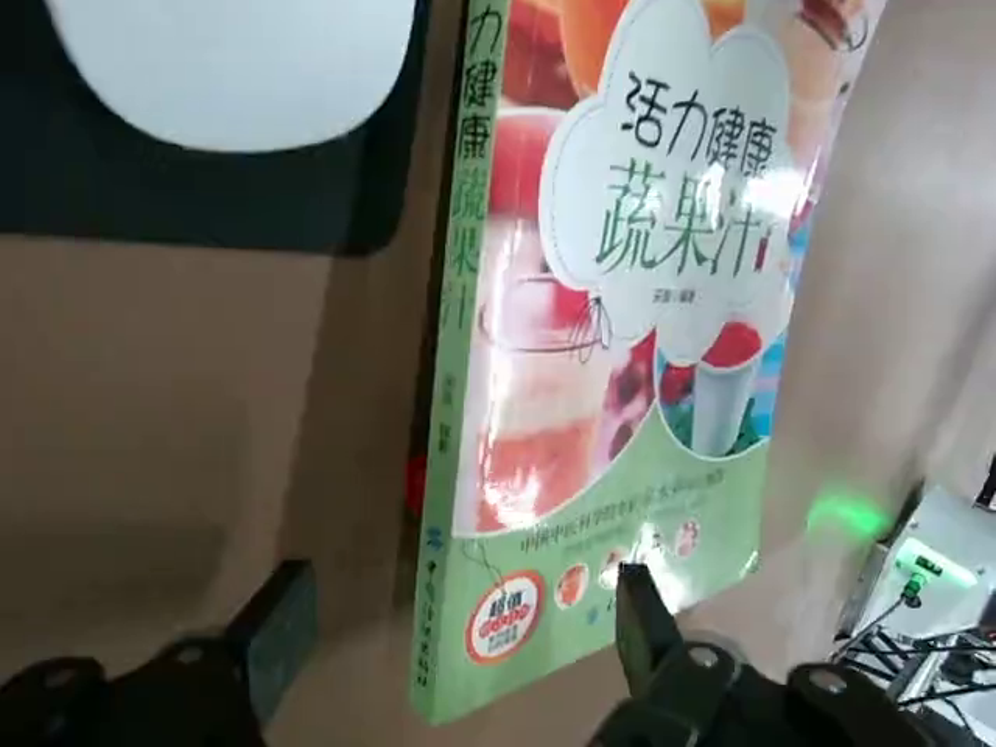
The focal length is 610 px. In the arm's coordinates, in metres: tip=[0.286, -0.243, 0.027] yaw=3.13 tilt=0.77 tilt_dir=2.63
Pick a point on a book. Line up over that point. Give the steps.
Book: at (623, 329)
Spot straight below the gripper: (451, 561)
Offset right in the picture ≈ 0.069 m
Offset up in the picture ≈ 0.048 m
Picture right, in the arm's axes = (cos(yaw), sin(yaw)) = (cos(3.13), sin(3.13)) = (-1.000, 0.012)
Picture up, in the arm's axes = (-sin(yaw), cos(yaw)) = (-0.012, -1.000)
Move = offset right × picture right + offset up × picture up = 0.069 × (-1.000, 0.012) + 0.048 × (-0.012, -1.000) = (-0.070, -0.047) m
Goal = tip + move = (0.286, -0.243) + (-0.070, -0.047) = (0.216, -0.290) m
Length of the move = √((-0.070)² + (-0.047)²) = 0.084 m
Lined up to begin with (within 0.02 m)? 0.084 ≥ 0.02, so no
